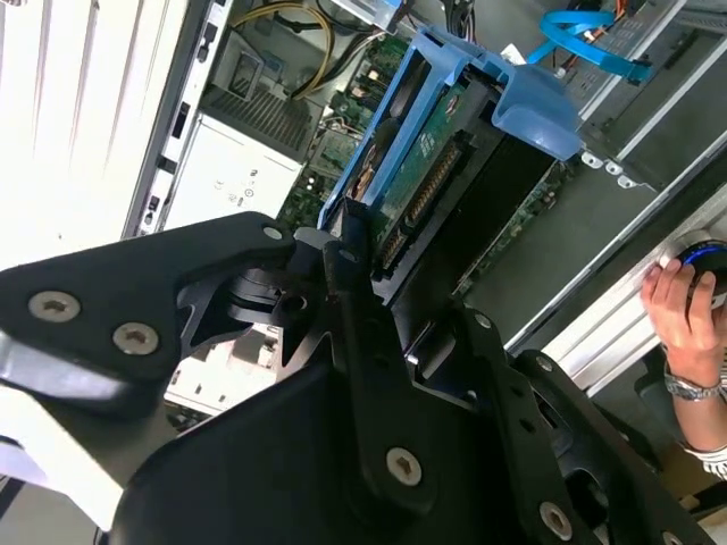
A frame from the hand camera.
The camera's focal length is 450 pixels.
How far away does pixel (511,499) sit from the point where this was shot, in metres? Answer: 0.069 m.
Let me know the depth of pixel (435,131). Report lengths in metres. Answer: 0.122 m.
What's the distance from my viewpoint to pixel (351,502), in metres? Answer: 0.062 m.
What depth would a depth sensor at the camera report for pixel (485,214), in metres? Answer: 0.116 m.
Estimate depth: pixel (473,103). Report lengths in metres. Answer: 0.108 m.
